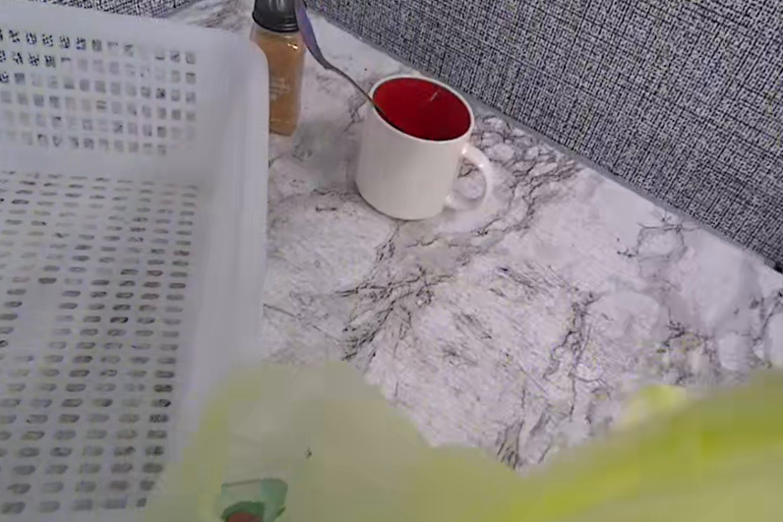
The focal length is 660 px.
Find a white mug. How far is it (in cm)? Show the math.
Pixel: (414, 156)
Edges: (419, 219), (433, 81)
Size in pixels = √((433 − 419)² + (219 − 81)²) = 139 px
True size ≈ 10.5 cm
Depth = focal length × true size / size in pixels = 660 × 10.5 / 139 = 49.9 cm
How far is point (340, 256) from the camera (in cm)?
49.2
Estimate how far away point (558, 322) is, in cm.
49.8
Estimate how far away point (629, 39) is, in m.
0.634
